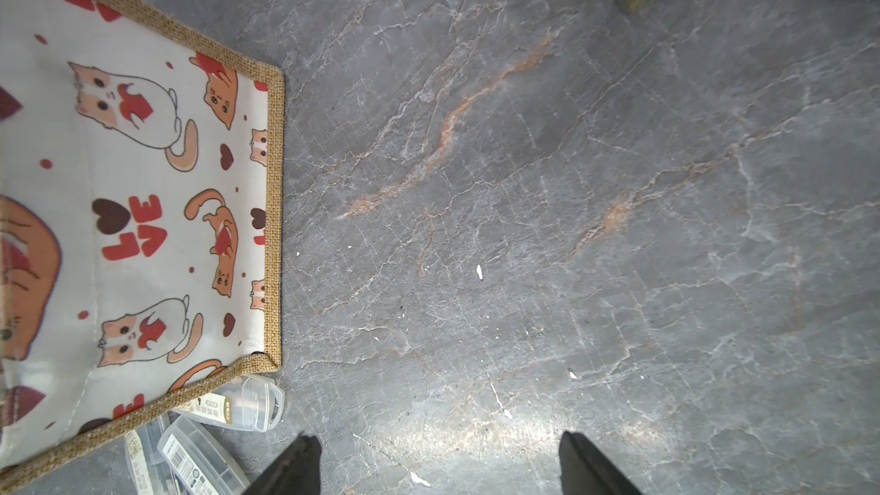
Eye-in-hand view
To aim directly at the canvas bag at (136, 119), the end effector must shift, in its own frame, up.
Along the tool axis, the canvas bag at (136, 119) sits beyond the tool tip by 11 centimeters.
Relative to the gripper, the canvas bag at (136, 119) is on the left.
